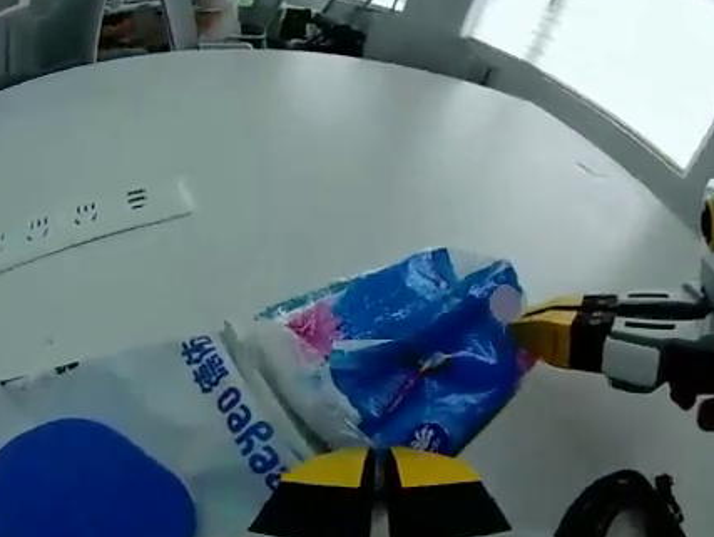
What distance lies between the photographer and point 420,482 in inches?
3.18

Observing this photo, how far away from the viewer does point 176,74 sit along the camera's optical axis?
43.5 cm

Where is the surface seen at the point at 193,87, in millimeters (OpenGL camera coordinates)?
(-228, 242, -397)

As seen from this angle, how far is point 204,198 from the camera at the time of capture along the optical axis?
0.24 m

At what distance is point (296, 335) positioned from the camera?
140 millimetres

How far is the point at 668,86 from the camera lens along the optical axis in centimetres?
106.6

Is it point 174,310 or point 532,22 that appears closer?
point 174,310

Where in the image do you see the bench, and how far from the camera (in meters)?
(295, 176), 0.280 meters

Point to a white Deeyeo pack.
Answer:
[77,494]

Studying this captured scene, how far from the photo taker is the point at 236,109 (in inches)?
14.19

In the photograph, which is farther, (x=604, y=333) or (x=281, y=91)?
(x=281, y=91)

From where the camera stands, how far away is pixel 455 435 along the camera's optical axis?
0.433ft

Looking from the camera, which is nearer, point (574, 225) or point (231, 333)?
point (231, 333)

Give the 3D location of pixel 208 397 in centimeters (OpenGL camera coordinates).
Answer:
(-6.8, -5.7, -14.2)

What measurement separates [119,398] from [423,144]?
369mm

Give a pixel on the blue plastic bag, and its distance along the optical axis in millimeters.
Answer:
(408,352), 140 millimeters

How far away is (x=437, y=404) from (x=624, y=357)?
0.274 feet

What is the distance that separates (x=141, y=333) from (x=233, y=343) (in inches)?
2.14

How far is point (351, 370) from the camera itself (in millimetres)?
128

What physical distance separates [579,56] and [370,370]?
89.08 inches
